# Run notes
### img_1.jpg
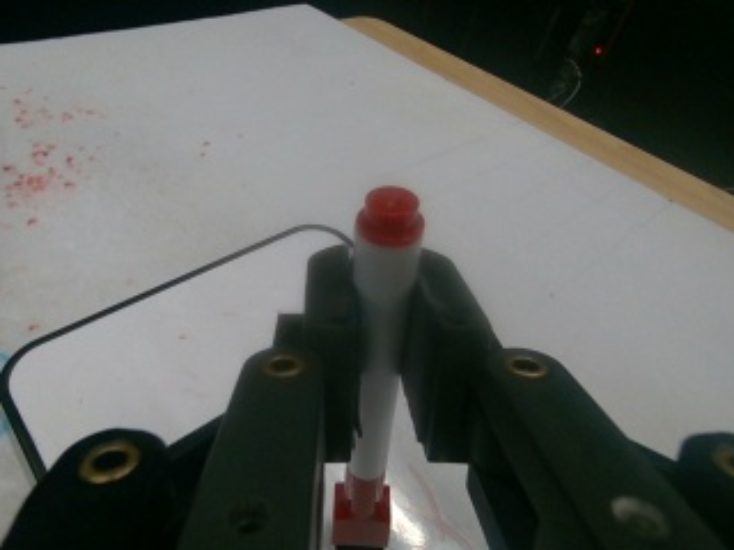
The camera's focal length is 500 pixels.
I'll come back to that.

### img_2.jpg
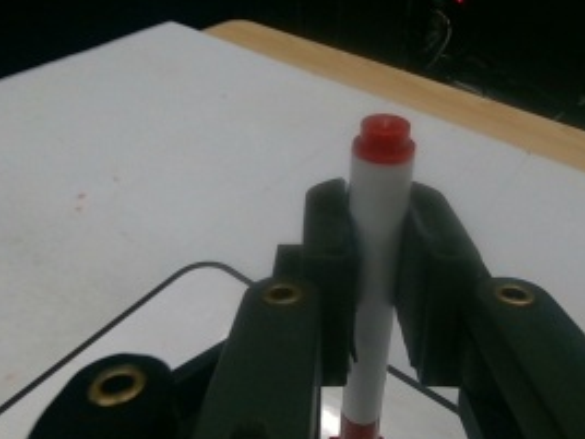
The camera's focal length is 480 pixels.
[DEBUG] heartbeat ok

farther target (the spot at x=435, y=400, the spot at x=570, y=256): The spot at x=570, y=256
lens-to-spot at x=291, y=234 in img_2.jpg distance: 27.3cm
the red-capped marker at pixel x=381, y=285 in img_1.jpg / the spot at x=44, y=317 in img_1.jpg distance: 17.1cm
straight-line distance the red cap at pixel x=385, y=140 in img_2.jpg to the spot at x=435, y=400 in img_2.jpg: 14.8cm
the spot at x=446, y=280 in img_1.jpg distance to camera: 9.0cm
